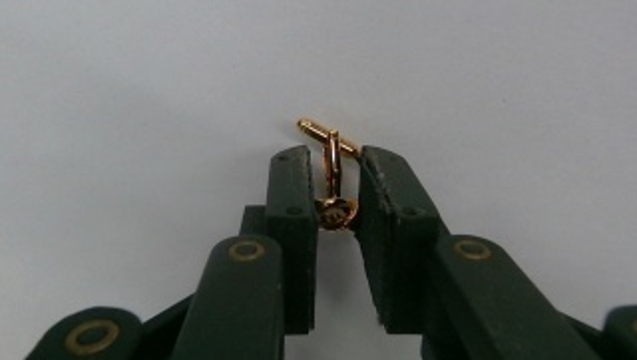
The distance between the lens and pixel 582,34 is 11 centimetres.
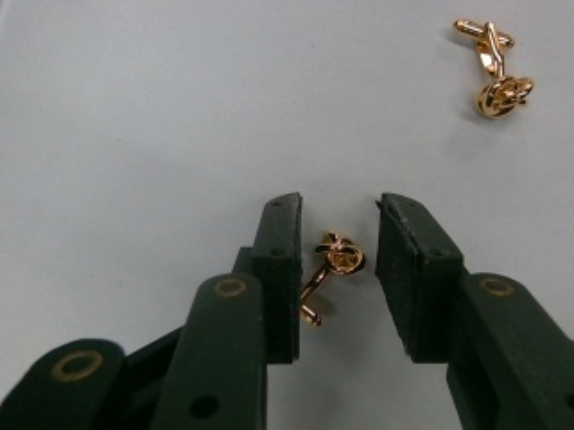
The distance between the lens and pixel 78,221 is 12 centimetres.
